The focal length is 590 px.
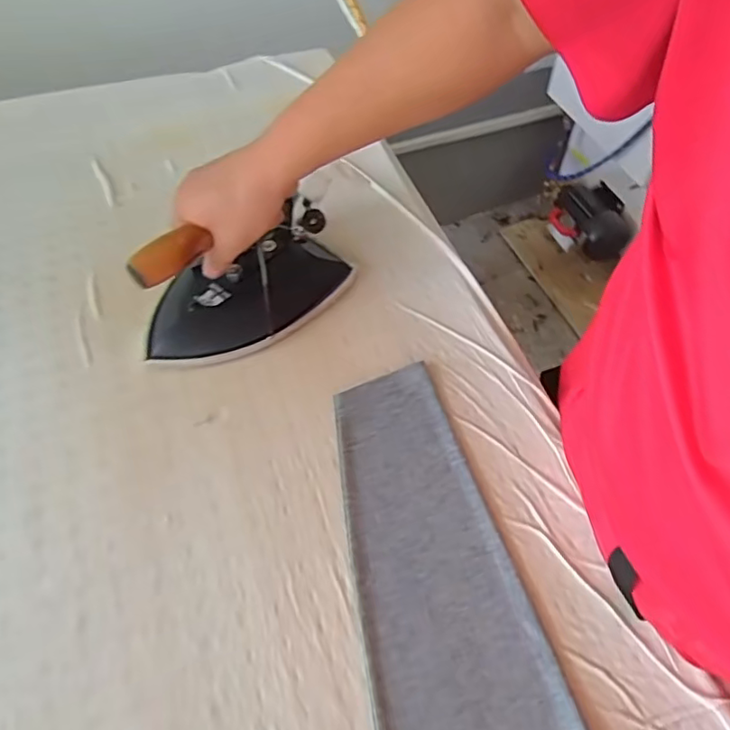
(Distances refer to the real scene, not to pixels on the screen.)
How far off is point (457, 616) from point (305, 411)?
20.6 cm

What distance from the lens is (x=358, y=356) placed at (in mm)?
556

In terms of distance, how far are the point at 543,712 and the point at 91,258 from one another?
576 millimetres

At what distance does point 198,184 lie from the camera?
18.75 inches

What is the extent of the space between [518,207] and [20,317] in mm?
1470

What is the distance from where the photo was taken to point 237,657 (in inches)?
17.17

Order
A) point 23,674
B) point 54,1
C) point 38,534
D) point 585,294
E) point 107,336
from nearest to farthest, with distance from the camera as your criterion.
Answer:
point 23,674 < point 38,534 < point 107,336 < point 54,1 < point 585,294

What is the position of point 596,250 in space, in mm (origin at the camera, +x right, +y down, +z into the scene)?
(603, -299, 1435)

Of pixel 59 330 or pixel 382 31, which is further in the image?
pixel 59 330

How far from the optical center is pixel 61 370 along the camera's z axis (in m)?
0.56

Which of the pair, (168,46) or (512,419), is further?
(168,46)

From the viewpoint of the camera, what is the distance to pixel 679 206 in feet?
0.83

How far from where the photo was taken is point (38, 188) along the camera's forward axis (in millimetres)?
676

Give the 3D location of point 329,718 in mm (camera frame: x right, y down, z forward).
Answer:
(-20, 229, 415)

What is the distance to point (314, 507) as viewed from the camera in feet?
1.60

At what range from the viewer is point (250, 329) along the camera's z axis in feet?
1.84

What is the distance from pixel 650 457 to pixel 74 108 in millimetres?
769

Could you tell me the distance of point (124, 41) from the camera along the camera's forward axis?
128.7 cm

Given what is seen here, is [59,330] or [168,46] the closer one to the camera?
[59,330]

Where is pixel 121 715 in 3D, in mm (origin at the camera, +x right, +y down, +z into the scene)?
(-153, 222, 423)

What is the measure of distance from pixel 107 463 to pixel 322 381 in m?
0.18

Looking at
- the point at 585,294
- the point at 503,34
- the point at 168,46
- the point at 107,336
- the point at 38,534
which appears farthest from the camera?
the point at 585,294

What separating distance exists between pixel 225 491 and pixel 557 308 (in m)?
1.30
